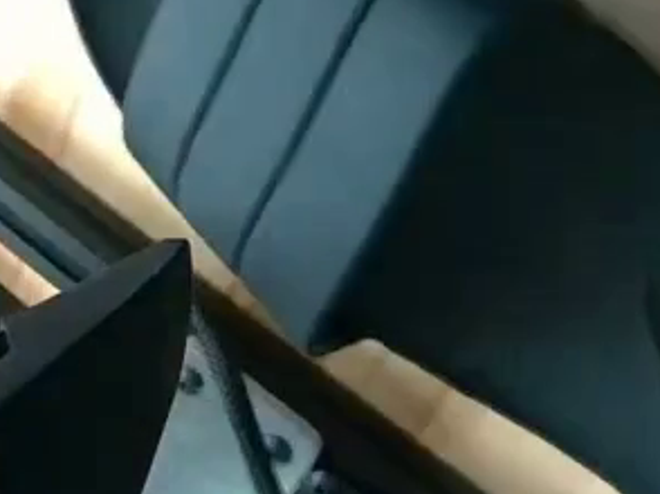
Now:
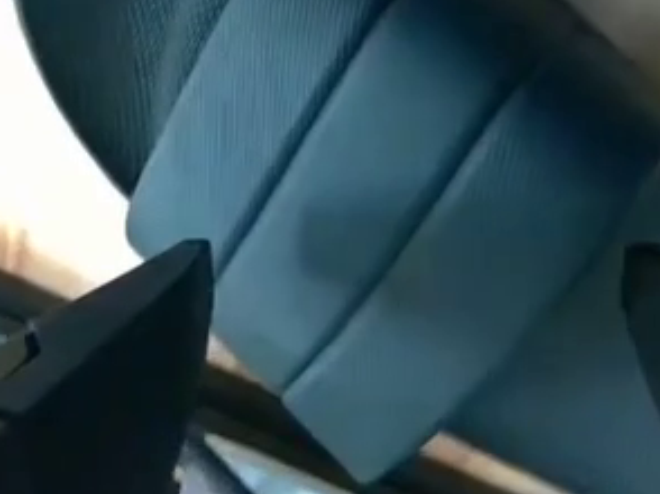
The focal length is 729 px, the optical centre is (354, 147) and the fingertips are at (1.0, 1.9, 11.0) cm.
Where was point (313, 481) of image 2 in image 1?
[271, 398]
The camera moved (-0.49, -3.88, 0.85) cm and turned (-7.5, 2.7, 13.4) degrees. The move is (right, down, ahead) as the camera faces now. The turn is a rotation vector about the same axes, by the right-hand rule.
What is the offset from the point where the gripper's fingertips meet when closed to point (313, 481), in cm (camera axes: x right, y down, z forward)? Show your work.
In image 1: (271, 398)
Lens distortion: small
Corrected for the turn = (271, 398) rotated by (7.5, -2.7, -13.4) degrees = (288, 313)
Shift in y = 313 − 481 = -168 px
Pixels from centre = 313 − 147 = 166 px
Depth = (focal length × move down − pixels from centre × move ahead) ÷ shift = (729 × (-3.88) − 166 × 0.85) ÷ (-168) = (-2828.52 − 141.1) ÷ (-168) = -2969.62 ÷ (-168) = 17.7 cm
Right of the camera = (x − centre x) × depth ÷ focal length = (313 − 354) × 17.7 ÷ 729 = -1.0 cm
Down from the camera = (y − centre y) × depth ÷ focal length = (481 − 147) × 17.7 ÷ 729 = 8.1 cm
Offset = (right, down, depth) − fingertips = (-1.0, 8.1, 17.7) − (1.0, 1.9, 11.0) = (-2.0, 6.2, 6.7) cm
If I closed now, would that point be between the fingertips? no
